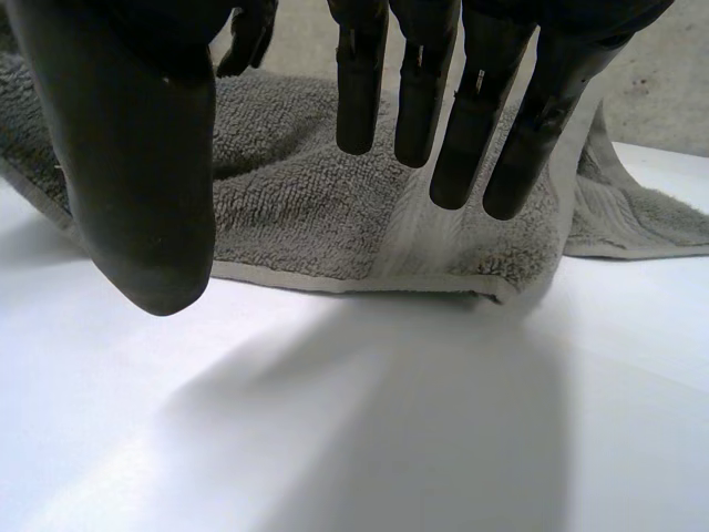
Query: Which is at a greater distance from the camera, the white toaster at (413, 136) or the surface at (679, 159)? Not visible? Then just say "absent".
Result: absent
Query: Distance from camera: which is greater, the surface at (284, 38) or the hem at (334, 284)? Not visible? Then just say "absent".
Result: The surface at (284, 38) is the more distant one.
